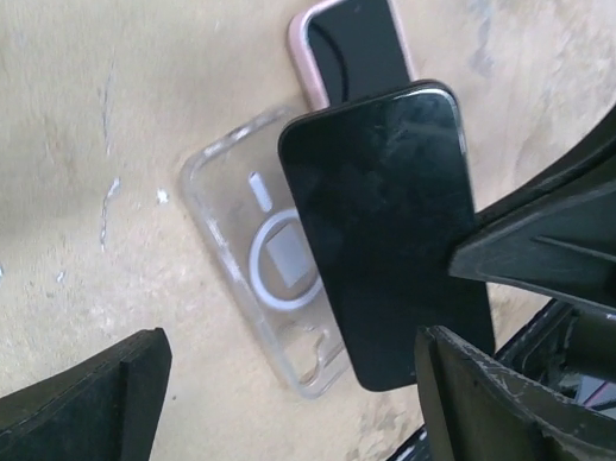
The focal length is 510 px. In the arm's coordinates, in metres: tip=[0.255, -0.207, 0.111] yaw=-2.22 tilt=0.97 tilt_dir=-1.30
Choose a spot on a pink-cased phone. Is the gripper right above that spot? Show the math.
Pink-cased phone: pixel (303, 60)
Going straight down, the gripper lands at: (145, 286)
Offset right in the picture ~ 0.081 m
Offset up in the picture ~ 0.108 m
Picture right, in the arm's axes = (cos(yaw), sin(yaw)) = (cos(-2.22), sin(-2.22)) = (-0.605, -0.797)
Picture up, in the arm's axes = (-sin(yaw), cos(yaw)) = (0.797, -0.605)
Move = offset right * picture right + offset up * picture up = 0.081 * (-0.605, -0.797) + 0.108 * (0.797, -0.605) = (0.037, -0.130) m
Target = tip + move = (0.255, -0.207) + (0.037, -0.130) = (0.292, -0.337) m
Distance to move = sqrt(0.037**2 + (-0.130)**2) = 0.135 m
Lined up (within 0.02 m)? 0.135 >= 0.02, so no
